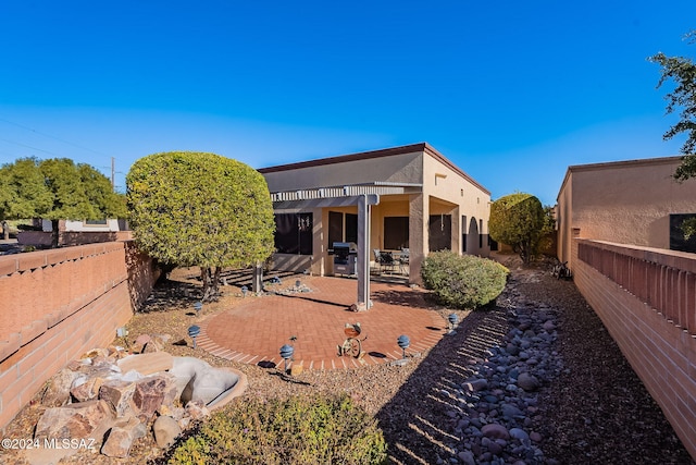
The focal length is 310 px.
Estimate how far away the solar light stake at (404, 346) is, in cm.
496.1
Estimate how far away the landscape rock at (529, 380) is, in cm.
439.3
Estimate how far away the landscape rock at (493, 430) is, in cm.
334.2
